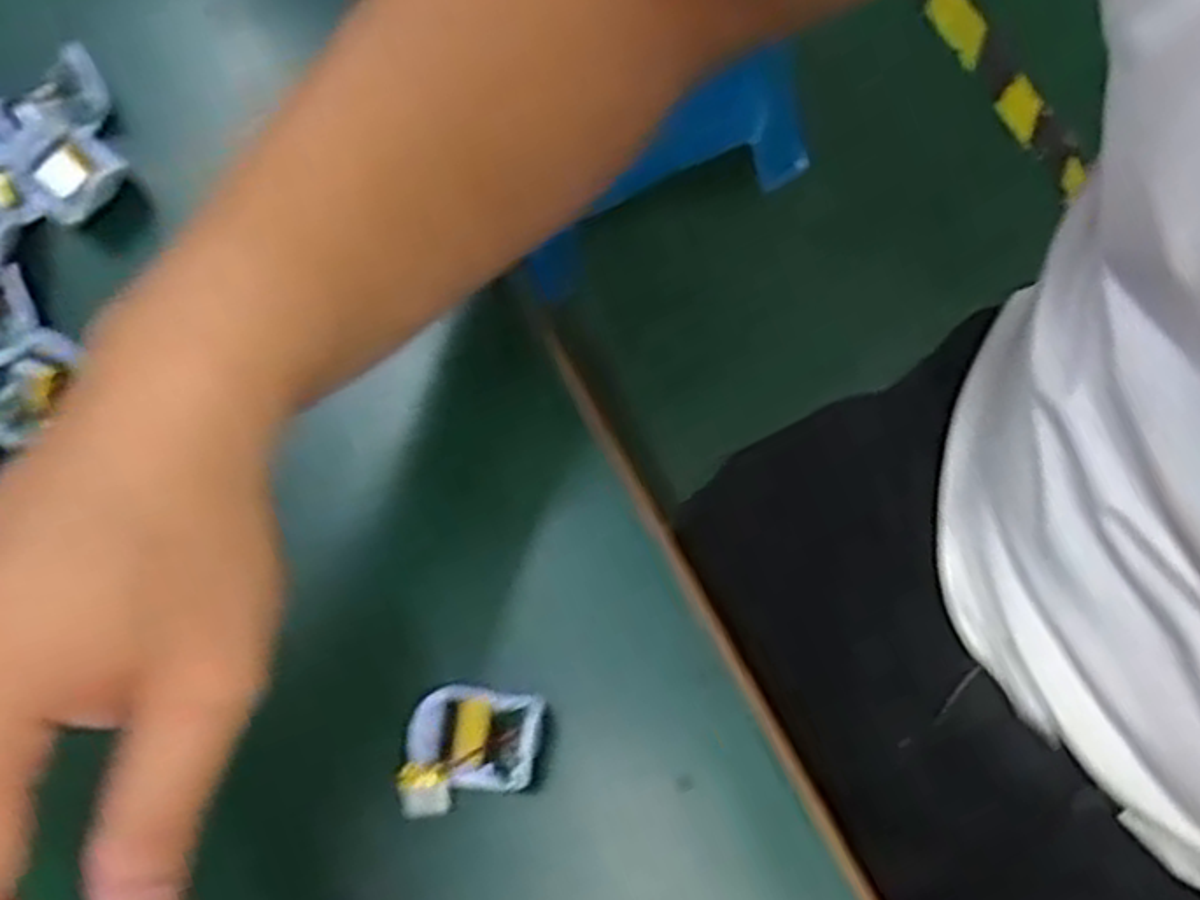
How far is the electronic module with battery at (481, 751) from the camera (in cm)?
38.1
